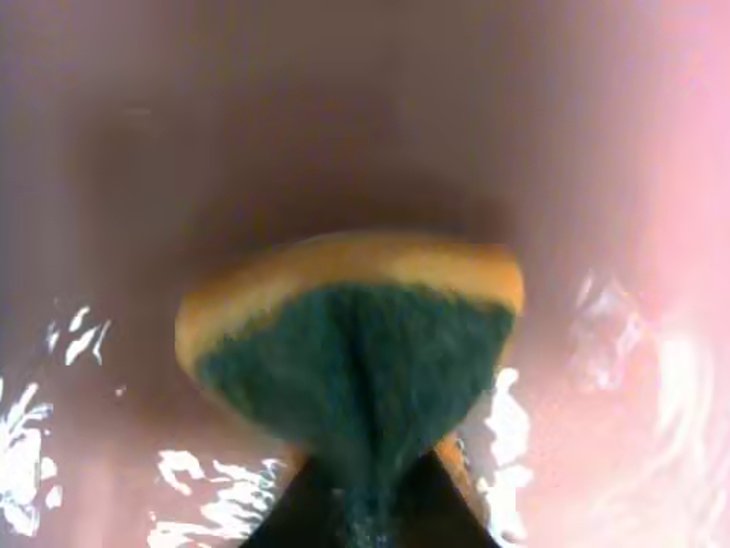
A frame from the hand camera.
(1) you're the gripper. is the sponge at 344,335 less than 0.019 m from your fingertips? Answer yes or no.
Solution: No
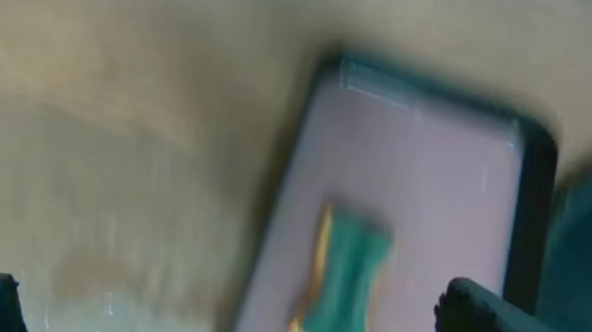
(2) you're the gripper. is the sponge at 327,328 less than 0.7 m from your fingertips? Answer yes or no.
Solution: Yes
